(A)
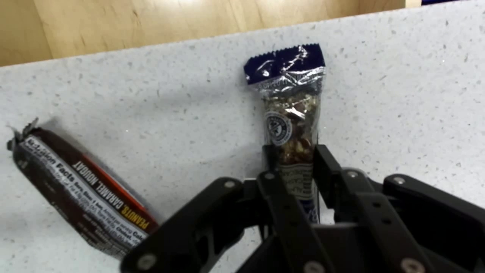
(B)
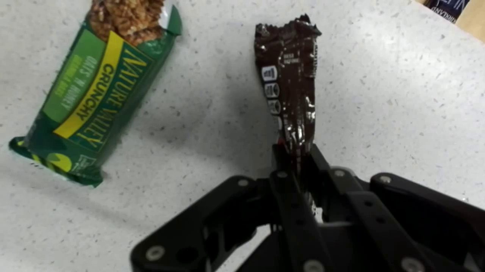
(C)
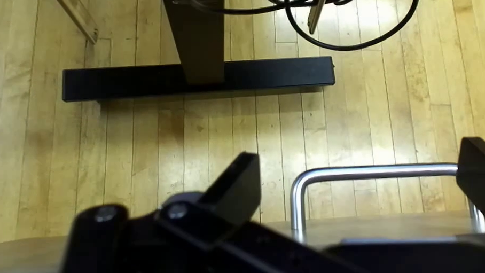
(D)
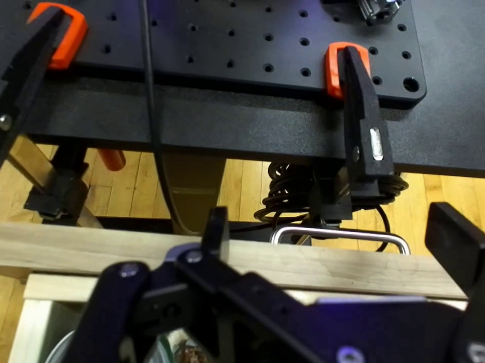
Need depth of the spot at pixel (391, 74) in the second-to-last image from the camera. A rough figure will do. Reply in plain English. Maybe 39 inches.
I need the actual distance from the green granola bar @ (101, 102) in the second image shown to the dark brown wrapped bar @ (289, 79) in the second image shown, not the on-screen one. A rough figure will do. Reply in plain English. 4 inches or so.
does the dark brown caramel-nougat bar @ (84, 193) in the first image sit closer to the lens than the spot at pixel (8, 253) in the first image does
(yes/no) yes
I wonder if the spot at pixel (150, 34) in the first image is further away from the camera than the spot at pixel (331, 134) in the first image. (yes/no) yes
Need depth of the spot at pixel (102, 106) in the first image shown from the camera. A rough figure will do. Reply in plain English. 7 inches, roughly.
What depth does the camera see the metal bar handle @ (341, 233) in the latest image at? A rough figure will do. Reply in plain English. Approximately 11 inches.
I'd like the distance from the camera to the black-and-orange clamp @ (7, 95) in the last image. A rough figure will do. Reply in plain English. The camera is 7 inches from the black-and-orange clamp @ (7, 95) in the last image.
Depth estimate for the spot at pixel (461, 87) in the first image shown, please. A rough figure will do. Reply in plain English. That's 7 inches.
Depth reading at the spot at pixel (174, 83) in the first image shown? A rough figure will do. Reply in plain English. Roughly 7 inches from the viewpoint.
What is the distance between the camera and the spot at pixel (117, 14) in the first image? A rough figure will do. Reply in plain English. 12 inches from the camera.
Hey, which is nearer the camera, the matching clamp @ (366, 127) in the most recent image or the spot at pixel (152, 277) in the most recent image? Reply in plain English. It looks like the spot at pixel (152, 277) in the most recent image is nearer.
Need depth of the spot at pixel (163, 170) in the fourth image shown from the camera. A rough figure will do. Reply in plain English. It's about 9 inches away.
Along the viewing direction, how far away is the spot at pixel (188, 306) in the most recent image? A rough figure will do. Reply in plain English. Estimated at 4 inches.
